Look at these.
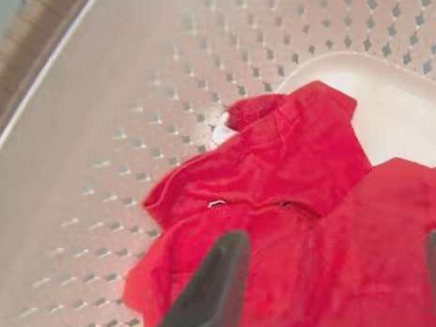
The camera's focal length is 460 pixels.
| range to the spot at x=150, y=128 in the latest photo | 23 centimetres. |
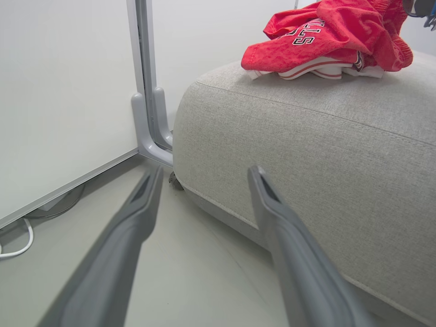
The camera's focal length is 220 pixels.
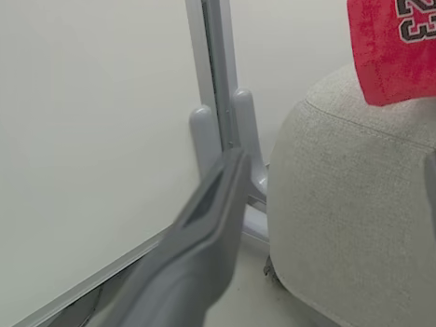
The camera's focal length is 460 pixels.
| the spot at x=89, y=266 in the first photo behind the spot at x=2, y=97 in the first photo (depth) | 6 centimetres. |
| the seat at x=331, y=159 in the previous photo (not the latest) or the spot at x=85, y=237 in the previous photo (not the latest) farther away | The spot at x=85, y=237 in the previous photo (not the latest). |
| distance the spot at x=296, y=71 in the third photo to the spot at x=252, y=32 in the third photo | 14 centimetres. |
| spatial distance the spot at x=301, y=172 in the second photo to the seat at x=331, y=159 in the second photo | 4 centimetres. |
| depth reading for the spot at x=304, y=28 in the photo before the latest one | 28 centimetres. |
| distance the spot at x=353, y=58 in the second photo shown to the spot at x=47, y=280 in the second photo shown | 64 centimetres. |
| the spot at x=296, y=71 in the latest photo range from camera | 82 centimetres. |
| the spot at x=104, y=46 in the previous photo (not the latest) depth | 48 centimetres. |
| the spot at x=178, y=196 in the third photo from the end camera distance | 25 centimetres. |
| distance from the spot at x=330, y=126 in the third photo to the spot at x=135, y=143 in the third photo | 31 centimetres. |
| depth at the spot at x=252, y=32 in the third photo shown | 72 centimetres. |
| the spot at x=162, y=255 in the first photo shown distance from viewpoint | 24 centimetres. |
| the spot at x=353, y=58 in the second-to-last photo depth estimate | 29 centimetres. |
